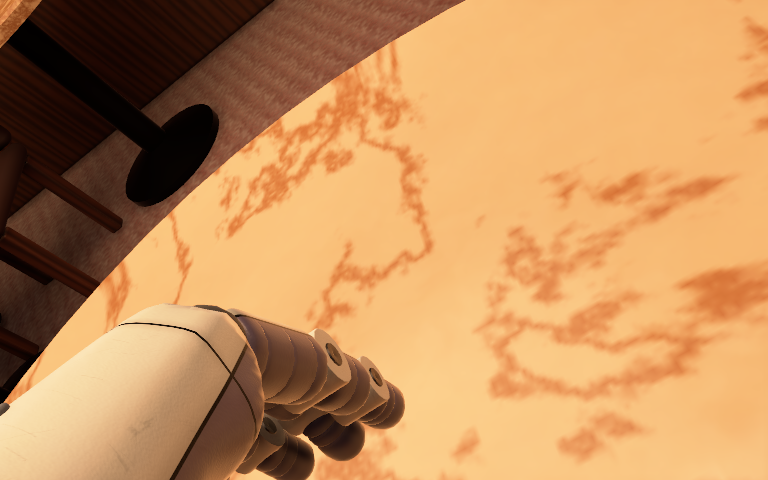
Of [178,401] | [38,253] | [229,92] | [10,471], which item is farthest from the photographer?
[229,92]

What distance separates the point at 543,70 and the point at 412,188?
11.4 centimetres

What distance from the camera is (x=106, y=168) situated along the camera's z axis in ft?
9.84

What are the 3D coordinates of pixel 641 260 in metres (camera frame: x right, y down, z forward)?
(0.125, 0.010, 0.356)

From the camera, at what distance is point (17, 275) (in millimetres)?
2931

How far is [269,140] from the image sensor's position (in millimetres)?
645

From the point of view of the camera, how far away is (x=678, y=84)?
40.4 cm

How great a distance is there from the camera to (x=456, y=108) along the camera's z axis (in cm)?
51.1

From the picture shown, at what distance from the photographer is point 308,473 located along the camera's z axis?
0.22 meters

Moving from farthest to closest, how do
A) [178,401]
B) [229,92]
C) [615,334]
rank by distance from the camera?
[229,92] > [615,334] > [178,401]

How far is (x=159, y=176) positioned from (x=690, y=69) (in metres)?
2.32

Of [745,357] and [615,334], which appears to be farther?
[615,334]

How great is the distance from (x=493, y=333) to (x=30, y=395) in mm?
301

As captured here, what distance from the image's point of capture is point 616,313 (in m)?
0.35

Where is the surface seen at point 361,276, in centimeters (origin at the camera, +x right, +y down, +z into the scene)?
(-1.4, 2.3, 47.2)

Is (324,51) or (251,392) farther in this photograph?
(324,51)

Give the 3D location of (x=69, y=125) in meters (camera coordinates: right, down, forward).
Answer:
(-1.327, -0.483, 3.102)

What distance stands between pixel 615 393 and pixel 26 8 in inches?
80.90

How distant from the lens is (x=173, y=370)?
11.3 centimetres

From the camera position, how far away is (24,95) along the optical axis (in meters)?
2.98

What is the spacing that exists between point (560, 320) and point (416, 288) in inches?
3.93

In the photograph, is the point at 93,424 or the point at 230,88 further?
the point at 230,88

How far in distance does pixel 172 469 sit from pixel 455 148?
405 mm
